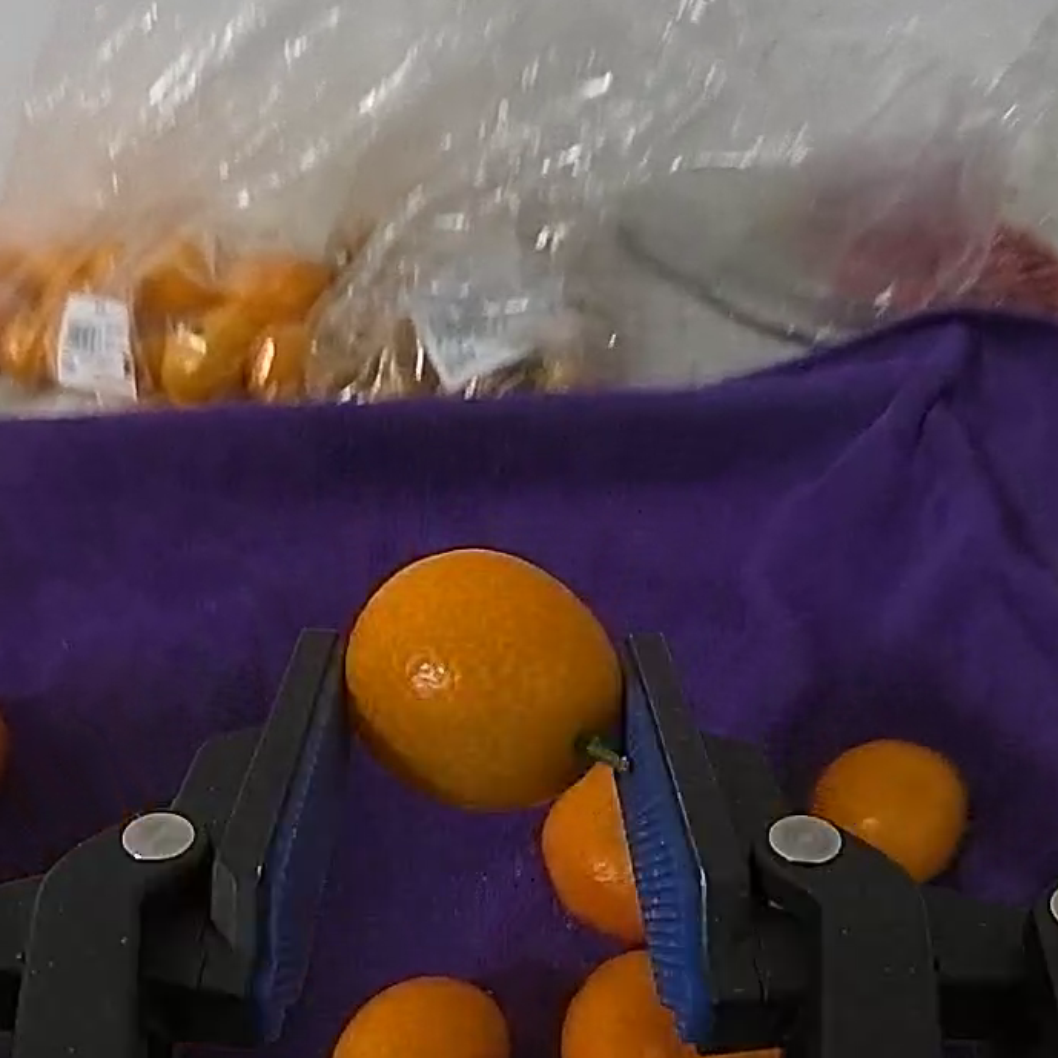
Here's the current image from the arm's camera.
Does the width of the round orange at <476, 665> fall short of 1.8 inches?
=> yes
With respect to the camera, is the purple towel at <843, 535> moved farther or closer when it's brought to the round orange at <476, 665>?
=> closer
Is the purple towel at <843, 535> to the right of the round orange at <476, 665> or to the left of it, in the image?
=> right
